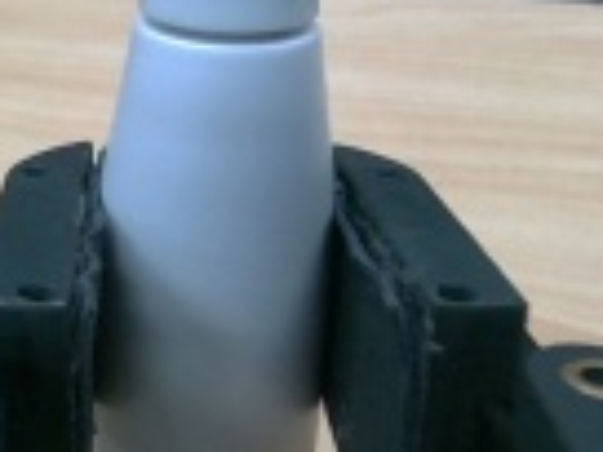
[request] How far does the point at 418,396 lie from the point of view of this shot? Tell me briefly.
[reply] 3 inches, roughly.
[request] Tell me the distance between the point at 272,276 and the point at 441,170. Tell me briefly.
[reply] Approximately 10 inches.
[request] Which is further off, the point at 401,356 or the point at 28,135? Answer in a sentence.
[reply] The point at 28,135 lies farther out.
